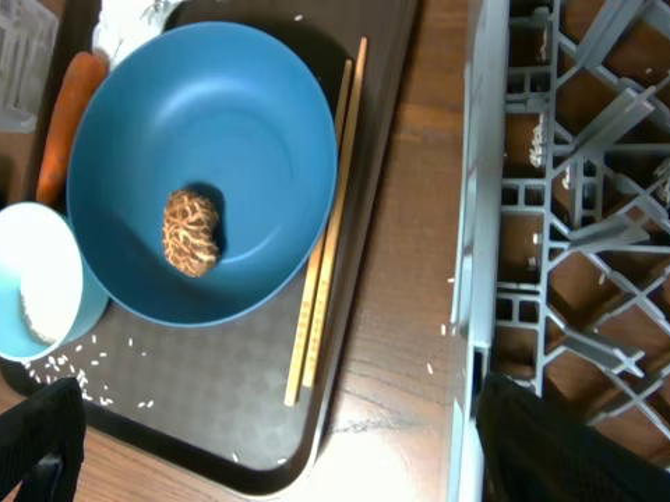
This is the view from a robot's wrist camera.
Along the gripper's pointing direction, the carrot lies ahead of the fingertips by 31.7 centimeters.
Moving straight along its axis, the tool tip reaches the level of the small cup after 26.3 centimeters.
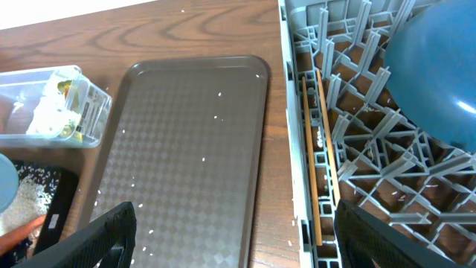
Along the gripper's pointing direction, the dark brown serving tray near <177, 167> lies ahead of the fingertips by 27.0 centimeters.
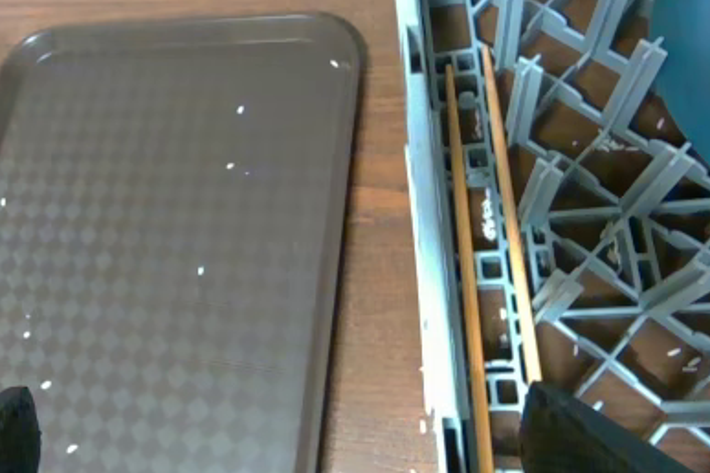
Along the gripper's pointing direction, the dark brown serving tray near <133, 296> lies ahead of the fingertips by 27.0 centimeters.
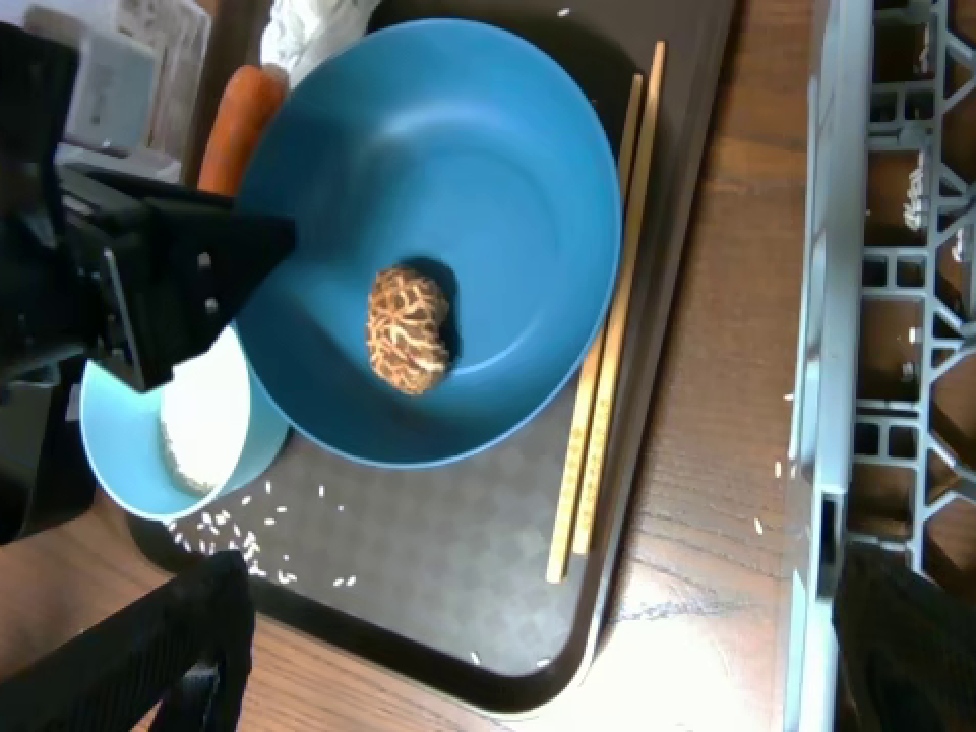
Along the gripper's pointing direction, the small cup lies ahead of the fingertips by 25.3 centimeters.
